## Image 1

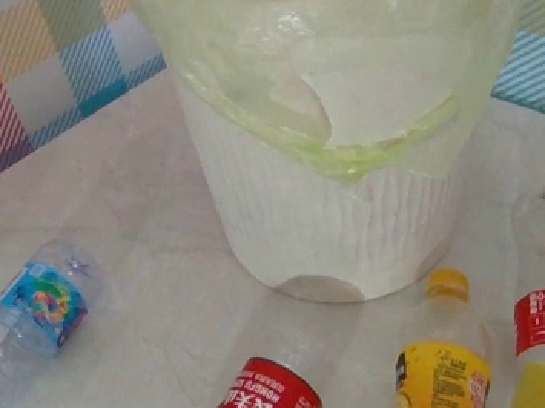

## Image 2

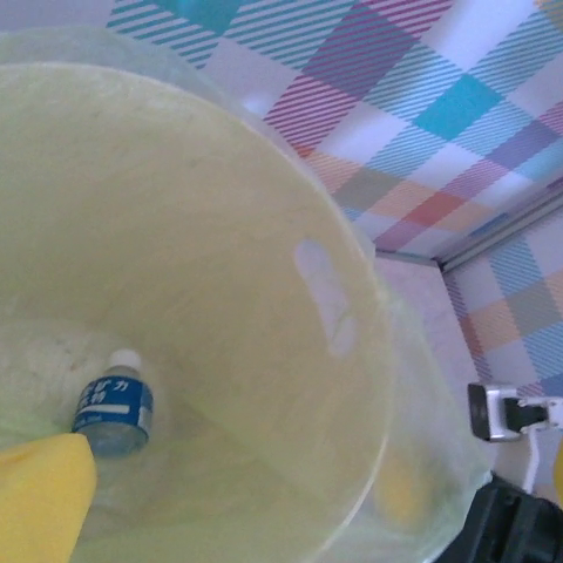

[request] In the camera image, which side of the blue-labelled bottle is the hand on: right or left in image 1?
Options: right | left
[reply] right
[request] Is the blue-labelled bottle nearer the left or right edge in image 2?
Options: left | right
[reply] left
